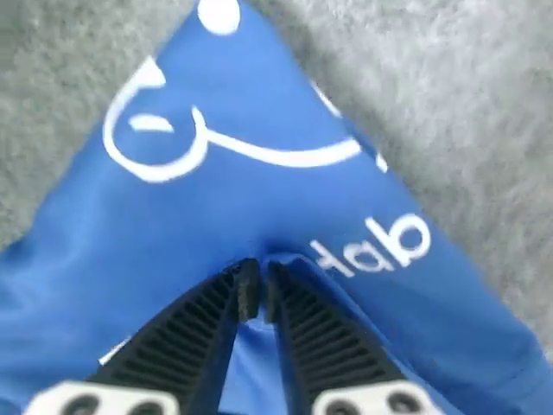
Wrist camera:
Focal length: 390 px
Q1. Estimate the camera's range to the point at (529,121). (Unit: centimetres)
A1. The depth is 12 centimetres.

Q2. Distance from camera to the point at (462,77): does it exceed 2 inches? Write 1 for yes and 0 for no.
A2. 1

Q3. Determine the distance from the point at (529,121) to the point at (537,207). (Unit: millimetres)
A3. The distance is about 32 millimetres.

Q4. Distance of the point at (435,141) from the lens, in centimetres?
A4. Around 13 centimetres.

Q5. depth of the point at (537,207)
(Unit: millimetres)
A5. About 137 millimetres.

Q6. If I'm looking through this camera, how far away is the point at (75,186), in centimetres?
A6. The depth is 11 centimetres.

